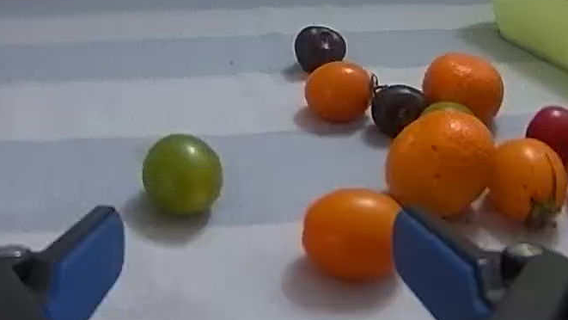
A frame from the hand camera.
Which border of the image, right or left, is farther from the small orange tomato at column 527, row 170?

left

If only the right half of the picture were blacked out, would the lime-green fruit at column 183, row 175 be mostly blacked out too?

no

